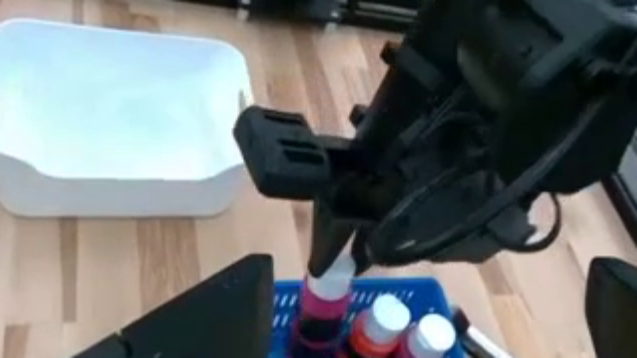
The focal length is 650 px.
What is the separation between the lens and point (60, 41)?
1.785 feet

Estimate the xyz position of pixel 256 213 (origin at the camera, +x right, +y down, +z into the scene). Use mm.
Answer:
(-53, 30, 580)

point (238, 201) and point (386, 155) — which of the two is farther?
point (238, 201)

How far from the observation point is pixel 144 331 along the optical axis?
0.256ft

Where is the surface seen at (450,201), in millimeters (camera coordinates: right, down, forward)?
(63, 10, 306)

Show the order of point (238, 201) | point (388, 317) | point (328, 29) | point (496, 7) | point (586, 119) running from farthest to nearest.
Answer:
point (328, 29) > point (238, 201) > point (388, 317) > point (496, 7) > point (586, 119)

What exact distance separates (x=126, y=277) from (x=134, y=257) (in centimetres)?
1.9

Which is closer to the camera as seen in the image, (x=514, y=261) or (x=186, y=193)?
(x=186, y=193)

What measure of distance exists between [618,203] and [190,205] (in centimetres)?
50.2

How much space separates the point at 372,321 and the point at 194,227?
0.192 m

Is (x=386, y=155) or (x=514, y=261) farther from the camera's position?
(x=514, y=261)

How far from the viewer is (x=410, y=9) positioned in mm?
853

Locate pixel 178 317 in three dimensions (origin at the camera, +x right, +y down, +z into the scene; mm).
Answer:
(-17, 17, 82)

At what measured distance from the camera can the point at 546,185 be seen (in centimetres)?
25.7

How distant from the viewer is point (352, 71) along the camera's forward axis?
0.749 m

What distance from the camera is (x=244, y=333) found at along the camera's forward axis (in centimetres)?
9.0

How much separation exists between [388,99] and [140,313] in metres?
0.270

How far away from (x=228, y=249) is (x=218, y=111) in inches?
5.36

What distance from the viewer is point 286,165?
30.7cm

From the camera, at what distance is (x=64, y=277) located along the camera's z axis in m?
0.491

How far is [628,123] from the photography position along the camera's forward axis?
24.6cm

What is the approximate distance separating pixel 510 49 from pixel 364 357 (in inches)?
10.62

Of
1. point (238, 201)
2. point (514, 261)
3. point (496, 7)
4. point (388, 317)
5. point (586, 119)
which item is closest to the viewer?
point (586, 119)
